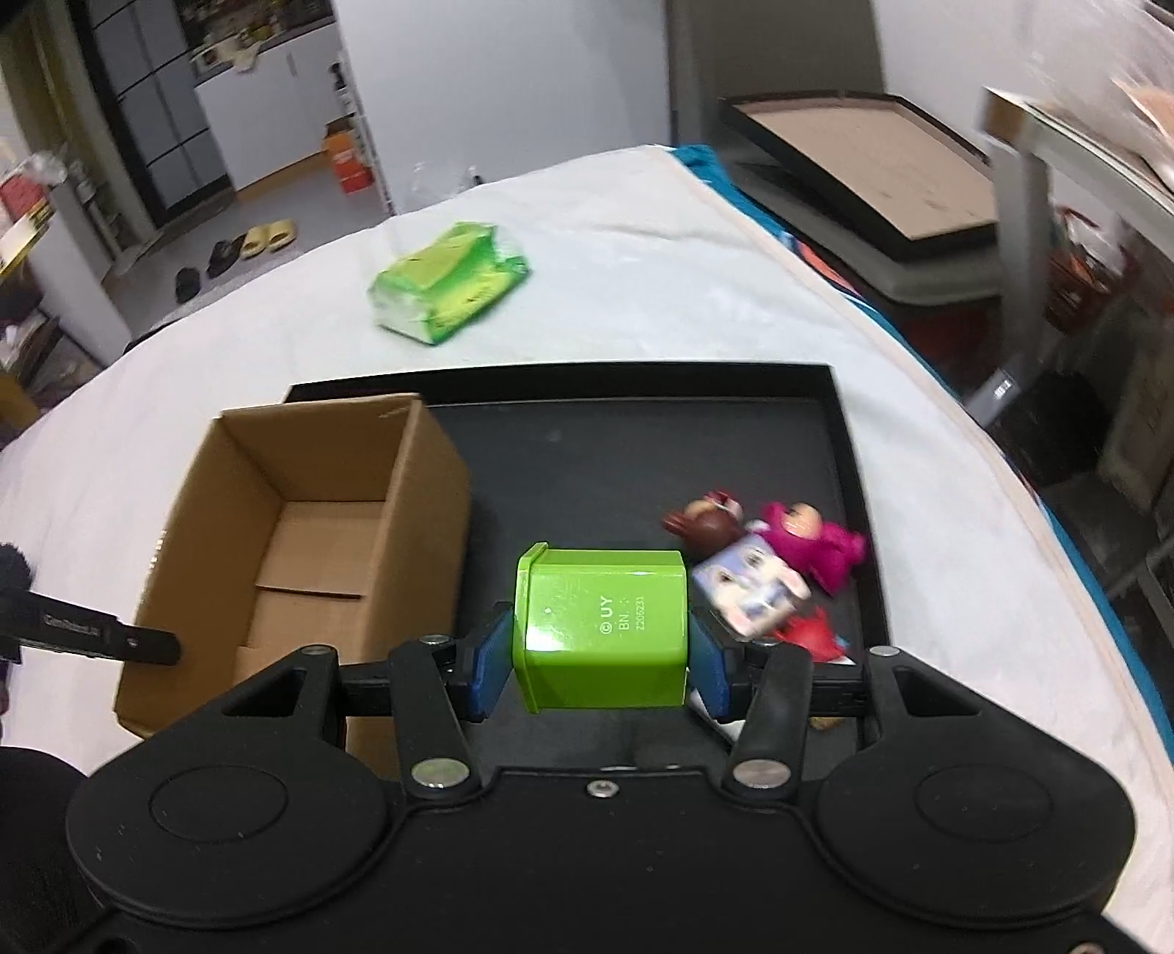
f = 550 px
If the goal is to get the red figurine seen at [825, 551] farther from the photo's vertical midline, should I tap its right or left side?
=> left
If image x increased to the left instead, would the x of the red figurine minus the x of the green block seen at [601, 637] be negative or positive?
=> negative
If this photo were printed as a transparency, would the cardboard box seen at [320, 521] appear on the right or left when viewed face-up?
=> left
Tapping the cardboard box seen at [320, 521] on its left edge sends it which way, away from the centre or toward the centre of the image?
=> toward the centre
